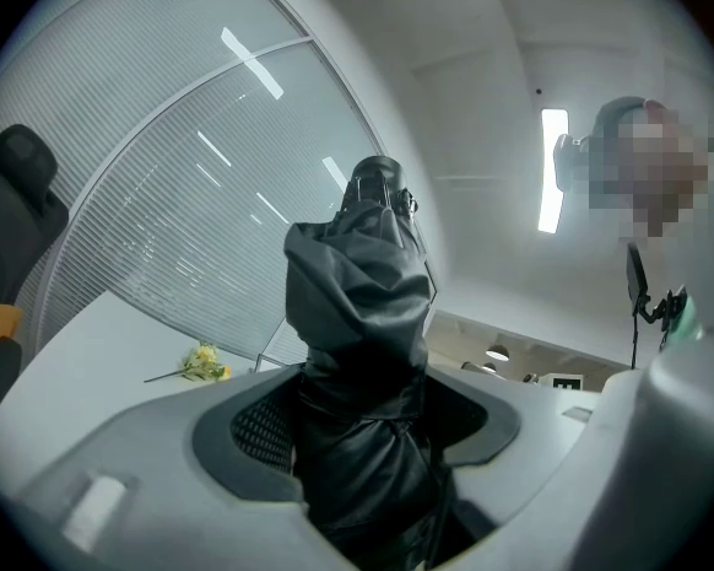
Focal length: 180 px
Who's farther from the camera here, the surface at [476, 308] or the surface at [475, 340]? Looks like the surface at [475, 340].
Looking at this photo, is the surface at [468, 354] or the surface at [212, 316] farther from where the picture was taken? The surface at [468, 354] is the more distant one.
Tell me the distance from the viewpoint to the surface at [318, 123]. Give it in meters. It's 0.84 metres away.
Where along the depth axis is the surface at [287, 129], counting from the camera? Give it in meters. Roughly 0.74 metres.
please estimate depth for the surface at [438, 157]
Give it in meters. The surface at [438, 157] sits about 1.88 metres away.
